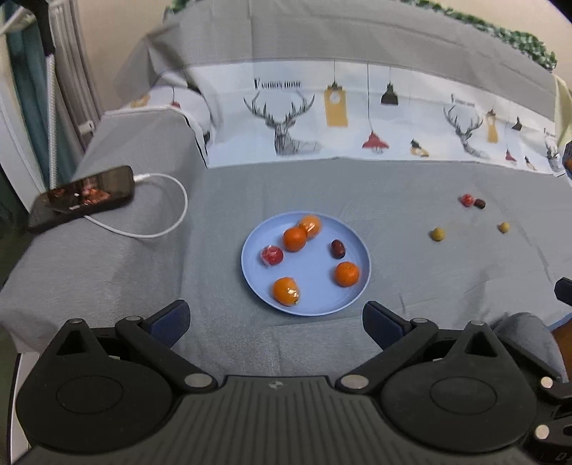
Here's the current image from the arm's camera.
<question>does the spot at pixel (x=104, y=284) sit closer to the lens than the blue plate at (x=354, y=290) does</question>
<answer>Yes.</answer>
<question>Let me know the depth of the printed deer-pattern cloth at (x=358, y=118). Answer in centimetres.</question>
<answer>65.6 cm.</answer>
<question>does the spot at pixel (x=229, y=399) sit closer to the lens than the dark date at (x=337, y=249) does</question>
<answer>Yes.</answer>
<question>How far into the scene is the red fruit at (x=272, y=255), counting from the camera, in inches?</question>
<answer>15.6 in.</answer>
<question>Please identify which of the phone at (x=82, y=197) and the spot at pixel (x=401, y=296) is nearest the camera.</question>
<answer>The phone at (x=82, y=197).</answer>
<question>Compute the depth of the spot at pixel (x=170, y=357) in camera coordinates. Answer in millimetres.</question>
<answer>69 mm.</answer>
